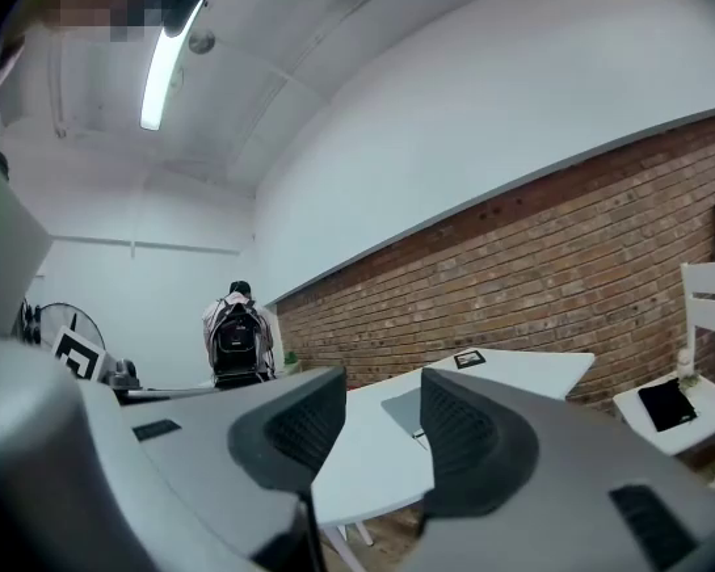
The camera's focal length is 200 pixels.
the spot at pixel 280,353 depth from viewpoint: 2.238 m.
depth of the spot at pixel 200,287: 1.912 m.
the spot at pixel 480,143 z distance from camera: 0.691 m.
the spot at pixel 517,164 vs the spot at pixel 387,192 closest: The spot at pixel 517,164.
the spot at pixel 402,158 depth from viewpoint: 0.991 m.
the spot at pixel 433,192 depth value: 0.878 m.
